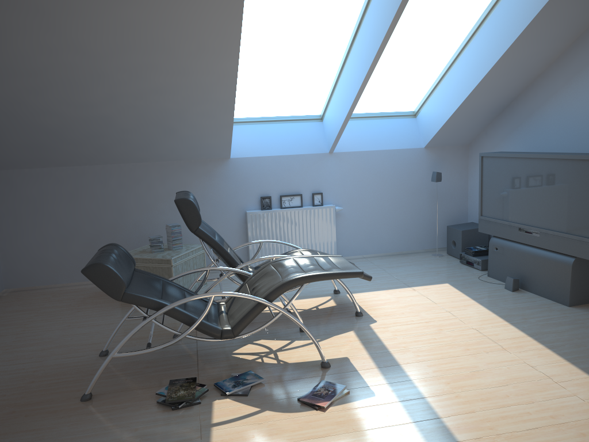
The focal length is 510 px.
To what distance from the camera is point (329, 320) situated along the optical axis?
4.84 meters

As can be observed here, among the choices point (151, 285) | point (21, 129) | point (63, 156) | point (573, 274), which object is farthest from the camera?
point (63, 156)

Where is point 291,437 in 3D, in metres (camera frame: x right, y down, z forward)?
(-0.02, 1.26, 2.97)

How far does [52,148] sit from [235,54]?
102 inches

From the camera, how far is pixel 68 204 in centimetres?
632

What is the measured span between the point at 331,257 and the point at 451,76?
325 centimetres

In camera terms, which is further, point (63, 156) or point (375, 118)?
point (375, 118)

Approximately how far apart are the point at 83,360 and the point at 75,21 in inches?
107

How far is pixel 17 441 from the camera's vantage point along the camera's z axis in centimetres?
307

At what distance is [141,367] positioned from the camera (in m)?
4.01

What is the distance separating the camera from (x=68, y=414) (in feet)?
11.0

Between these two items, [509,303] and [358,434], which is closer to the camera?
[358,434]

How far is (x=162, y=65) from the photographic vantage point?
4661 millimetres

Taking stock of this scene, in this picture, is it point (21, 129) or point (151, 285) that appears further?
point (21, 129)

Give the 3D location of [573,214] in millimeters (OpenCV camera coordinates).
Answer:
(2633, -57, 4810)

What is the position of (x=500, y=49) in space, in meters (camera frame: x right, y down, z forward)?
(2.13, -1.77, 5.28)

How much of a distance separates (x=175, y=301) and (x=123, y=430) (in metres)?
1.05

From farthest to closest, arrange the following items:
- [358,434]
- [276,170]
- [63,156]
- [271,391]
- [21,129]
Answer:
[276,170] → [63,156] → [21,129] → [271,391] → [358,434]

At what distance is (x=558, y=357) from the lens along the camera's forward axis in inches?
151

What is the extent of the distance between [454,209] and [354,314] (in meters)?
3.17

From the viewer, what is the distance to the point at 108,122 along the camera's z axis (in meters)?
5.44

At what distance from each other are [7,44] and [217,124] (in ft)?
7.27

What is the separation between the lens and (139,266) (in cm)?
562
